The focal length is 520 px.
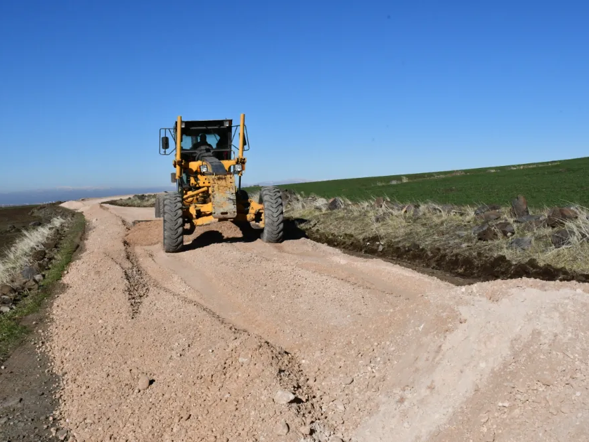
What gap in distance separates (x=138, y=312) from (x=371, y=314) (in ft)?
11.8

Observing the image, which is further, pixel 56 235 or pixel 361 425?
pixel 56 235

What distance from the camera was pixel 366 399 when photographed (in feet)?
16.2

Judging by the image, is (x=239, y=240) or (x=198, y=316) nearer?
(x=198, y=316)

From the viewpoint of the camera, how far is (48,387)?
5793 mm

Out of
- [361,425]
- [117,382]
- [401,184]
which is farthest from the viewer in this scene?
[401,184]

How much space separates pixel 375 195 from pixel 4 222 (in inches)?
818

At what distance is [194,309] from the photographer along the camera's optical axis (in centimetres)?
771

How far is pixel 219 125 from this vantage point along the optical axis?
15.0 m

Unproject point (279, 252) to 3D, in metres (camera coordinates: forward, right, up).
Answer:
(12.42, -0.36, -0.76)

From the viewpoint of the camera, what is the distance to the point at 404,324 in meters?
5.81

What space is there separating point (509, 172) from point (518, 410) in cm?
3949

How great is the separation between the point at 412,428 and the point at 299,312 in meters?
3.36

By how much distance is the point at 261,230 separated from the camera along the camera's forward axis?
16.5m

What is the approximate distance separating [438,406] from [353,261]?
6670 mm

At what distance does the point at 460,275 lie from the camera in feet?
32.2

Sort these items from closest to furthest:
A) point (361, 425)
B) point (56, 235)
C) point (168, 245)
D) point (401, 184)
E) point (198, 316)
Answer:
point (361, 425)
point (198, 316)
point (168, 245)
point (56, 235)
point (401, 184)

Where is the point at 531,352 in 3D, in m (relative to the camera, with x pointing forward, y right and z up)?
(4.54, 2.06, -1.14)

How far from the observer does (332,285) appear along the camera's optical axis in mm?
8746

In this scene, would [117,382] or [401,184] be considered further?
[401,184]

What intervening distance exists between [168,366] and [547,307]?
4054 millimetres

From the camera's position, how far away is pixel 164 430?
4771 mm

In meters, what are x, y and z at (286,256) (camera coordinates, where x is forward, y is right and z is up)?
(11.83, -0.19, -0.81)
